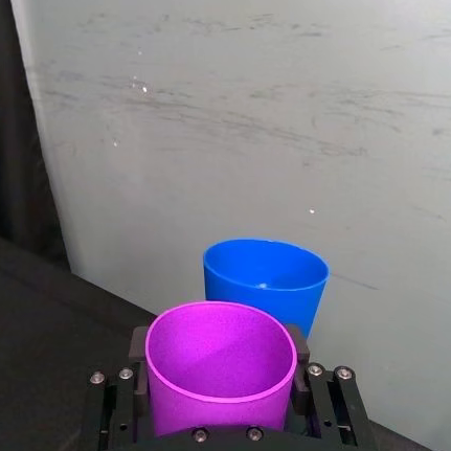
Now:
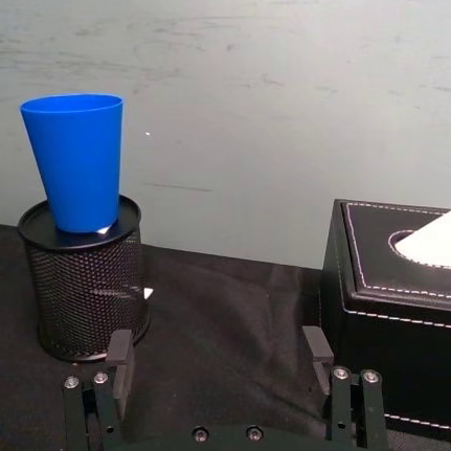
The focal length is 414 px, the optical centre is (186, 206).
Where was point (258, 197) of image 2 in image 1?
[443, 312]
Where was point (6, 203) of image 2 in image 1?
[152, 246]
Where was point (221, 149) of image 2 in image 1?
[402, 246]
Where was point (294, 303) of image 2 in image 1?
out of view
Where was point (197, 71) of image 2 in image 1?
[387, 153]
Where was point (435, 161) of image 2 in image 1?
out of view
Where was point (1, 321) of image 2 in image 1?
out of view
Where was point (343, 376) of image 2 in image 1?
on the gripper
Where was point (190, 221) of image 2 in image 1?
[346, 315]
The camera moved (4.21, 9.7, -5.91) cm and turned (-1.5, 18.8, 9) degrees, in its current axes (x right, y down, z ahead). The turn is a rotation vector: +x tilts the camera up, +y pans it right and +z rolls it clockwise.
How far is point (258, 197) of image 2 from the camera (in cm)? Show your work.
Match in image 1: (443, 312)
Lens distortion: small
Without the rotation = (443, 312) rotated by (1.5, -18.8, -9) degrees = (292, 261)
Parallax in y = 261 - 197 = 64 px
Pixels from centre = 261 - 206 = 55 px
Depth = (focal length × move down - pixels from centre × move ahead) / parallax = (414 × 9.7 - 55 × (-5.91)) / 64 = (4015.8 - (-325.05)) / 64 = 4340.85 / 64 = 67.8 cm
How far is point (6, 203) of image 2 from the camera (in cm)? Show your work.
Match in image 1: (152, 246)
Lens distortion: small
Without the rotation = (152, 246) rotated by (1.5, -18.8, -9) degrees = (14, 254)
Parallax in y = 254 - 203 = 51 px
Pixels from centre = 254 - 206 = 48 px
Depth = (focal length × move down - pixels from centre × move ahead) / parallax = (414 × 9.7 - 48 × (-5.91)) / 51 = (4015.8 - (-283.68)) / 51 = 4299.48 / 51 = 84.3 cm
